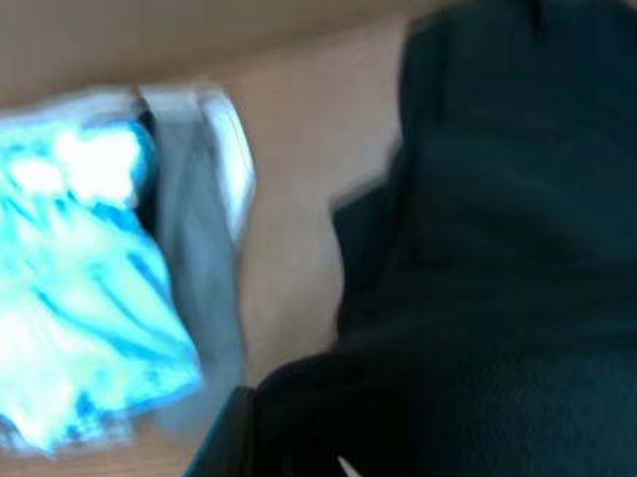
The picture puts the surface at [127, 280] at a depth of 11.2 inches.
Going straight from the surface at [127, 280] to the surface at [212, 321] covers 4.3 inches.
The surface at [468, 56] sits 17.4 inches from the camera.
The camera is separated from the surface at [558, 175] by 15.2 inches.
The surface at [468, 56] and the surface at [66, 57] are 14.4 inches apart.
The surface at [66, 57] lies at roughly 16.4 inches from the camera.
The surface at [212, 321] appears at a camera distance of 15.0 inches.
